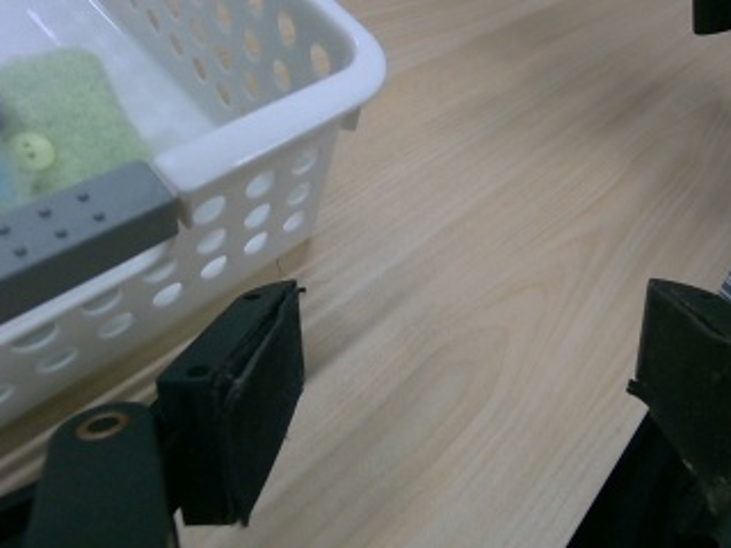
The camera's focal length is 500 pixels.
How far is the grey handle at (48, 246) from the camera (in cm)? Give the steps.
Real size ≈ 1.5 cm
Opposite edges: (28, 206), (70, 289)
Apparent size = √((70 − 28)² + (289 − 206)²) = 93 px
Distance from the camera = focal length × real size ÷ apparent size = 500 × 1.5 ÷ 93 = 8.1 cm
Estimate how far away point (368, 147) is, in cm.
22.2
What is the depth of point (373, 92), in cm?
11.8
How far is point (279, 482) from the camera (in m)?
0.14
